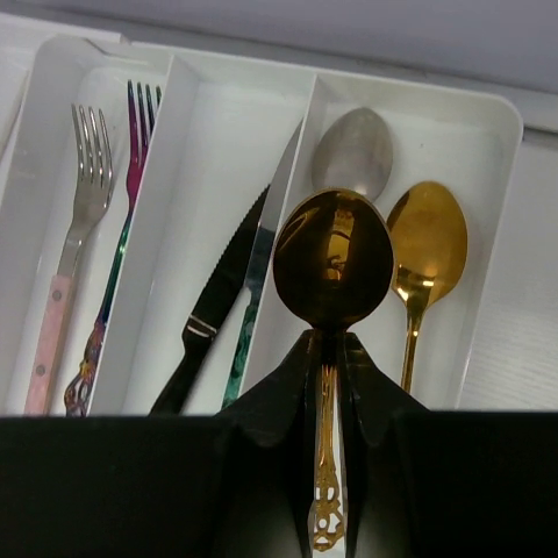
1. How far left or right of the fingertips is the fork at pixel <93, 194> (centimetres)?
left 14.3
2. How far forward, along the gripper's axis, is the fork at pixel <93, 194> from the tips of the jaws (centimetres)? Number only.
13.6
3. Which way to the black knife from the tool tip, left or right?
left
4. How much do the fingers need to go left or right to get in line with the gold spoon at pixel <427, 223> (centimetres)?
right 4.9
